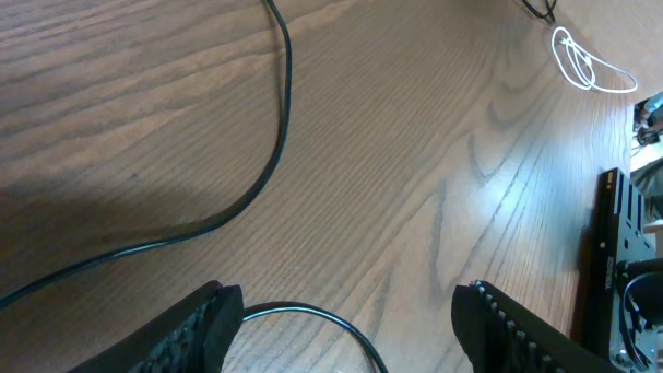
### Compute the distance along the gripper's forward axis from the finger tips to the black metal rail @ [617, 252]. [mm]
About 238 mm

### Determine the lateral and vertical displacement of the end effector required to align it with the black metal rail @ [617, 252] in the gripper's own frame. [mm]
293 mm to the right / 170 mm down

